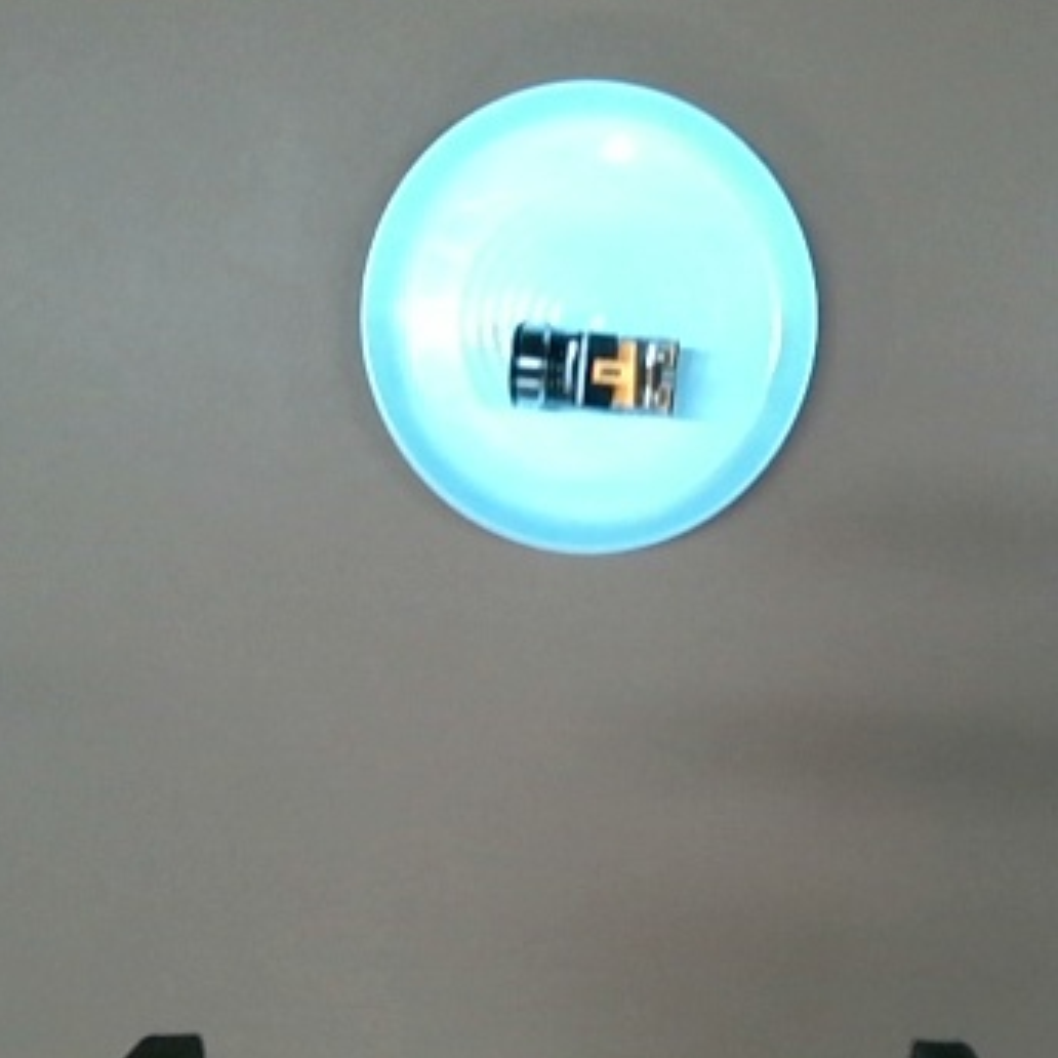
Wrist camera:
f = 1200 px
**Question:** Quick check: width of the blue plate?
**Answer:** Around 18.5 cm across.

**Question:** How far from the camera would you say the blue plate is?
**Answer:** Close to 48.4 cm.

